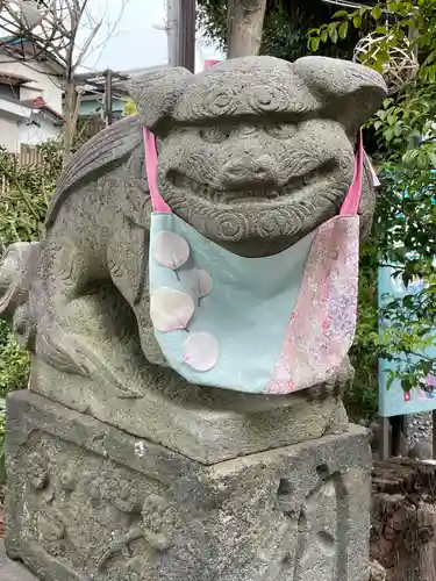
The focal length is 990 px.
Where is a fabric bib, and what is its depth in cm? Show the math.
Location: (254, 299)
Endpoints: (149, 285), (356, 313)
Size in the image = sqrt((356 - 149)**2 + (313 - 285)**2) = 209 px
Physical size ~ 37.2 cm
Depth = focal length * physical size / size in the image = 990 * 37.2 / 209 = 176.2 cm
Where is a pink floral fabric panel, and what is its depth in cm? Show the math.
Location: (321, 309)
Endpoints: (295, 391), (349, 216)
Size in the image = sqrt((349 - 295)**2 + (391 - 216)**2) = 183 px
Physical size ~ 32.5 cm
Depth = focal length * physical size / size in the image = 990 * 32.5 / 183 = 175.8 cm
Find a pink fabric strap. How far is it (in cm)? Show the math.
Location: (356, 183)
Endpoints: (349, 214), (361, 130)
Size in the image = sqrt((361 - 349)**2 + (214 - 130)**2) = 85 px
Physical size ~ 14.6 cm
Depth = focal length * physical size / size in the image = 990 * 14.6 / 85 = 170.0 cm
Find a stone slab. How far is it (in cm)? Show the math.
Location: (200, 415)
Endpoints: (30, 387), (344, 429)
Size in the image = sqrt((344 - 30)**2 + (429 - 387)**2) = 317 px
Physical size ~ 58.7 cm
Depth = focal length * physical size / size in the image = 990 * 58.7 / 317 = 183.3 cm
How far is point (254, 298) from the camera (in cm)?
176.5
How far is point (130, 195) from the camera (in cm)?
184.2
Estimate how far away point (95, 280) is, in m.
2.10
